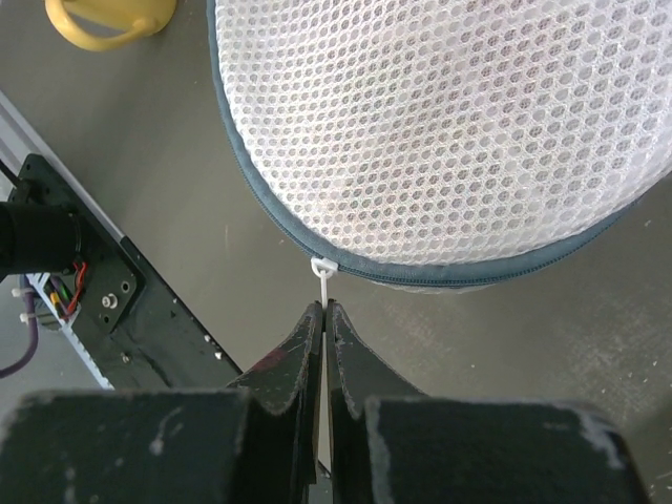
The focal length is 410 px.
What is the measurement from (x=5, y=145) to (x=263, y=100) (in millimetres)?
447

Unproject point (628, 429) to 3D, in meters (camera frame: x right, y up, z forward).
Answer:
(0.156, -0.093, 0.217)

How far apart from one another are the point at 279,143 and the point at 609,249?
0.186m

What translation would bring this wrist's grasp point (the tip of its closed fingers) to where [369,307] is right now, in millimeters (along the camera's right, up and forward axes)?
(26, -14, 127)

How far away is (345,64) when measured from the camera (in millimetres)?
139

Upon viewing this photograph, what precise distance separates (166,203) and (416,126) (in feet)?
0.905

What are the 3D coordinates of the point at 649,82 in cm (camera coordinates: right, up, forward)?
(7.9, 4.3, 10.2)

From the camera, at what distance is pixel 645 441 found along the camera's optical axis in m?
0.214

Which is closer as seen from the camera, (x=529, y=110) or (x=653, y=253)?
(x=529, y=110)

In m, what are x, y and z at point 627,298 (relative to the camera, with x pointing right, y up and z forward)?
(0.154, -0.023, 0.215)

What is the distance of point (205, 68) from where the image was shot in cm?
32.6

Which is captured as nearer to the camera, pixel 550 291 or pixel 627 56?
pixel 627 56

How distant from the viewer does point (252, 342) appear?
31.7cm

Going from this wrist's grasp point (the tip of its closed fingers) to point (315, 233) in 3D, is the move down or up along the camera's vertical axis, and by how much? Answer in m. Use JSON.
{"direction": "up", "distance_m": 0.027}

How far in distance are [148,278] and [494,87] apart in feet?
1.065

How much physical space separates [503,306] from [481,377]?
0.046 m

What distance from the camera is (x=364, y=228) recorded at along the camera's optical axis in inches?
5.28

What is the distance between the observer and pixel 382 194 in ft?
0.435

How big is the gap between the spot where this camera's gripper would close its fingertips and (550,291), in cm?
14.9

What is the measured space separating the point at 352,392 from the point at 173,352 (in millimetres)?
314

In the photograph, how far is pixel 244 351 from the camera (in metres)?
0.321

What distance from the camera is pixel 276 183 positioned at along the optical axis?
0.463 feet

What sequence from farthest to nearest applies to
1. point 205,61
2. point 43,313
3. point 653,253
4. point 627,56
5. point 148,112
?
point 43,313
point 148,112
point 205,61
point 653,253
point 627,56

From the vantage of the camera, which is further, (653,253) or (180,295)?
(180,295)

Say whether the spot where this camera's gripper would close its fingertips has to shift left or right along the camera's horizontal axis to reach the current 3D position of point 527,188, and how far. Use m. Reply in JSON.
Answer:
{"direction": "right", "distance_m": 0.058}

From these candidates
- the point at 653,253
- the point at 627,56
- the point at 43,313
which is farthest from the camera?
the point at 43,313

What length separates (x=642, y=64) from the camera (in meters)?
0.104
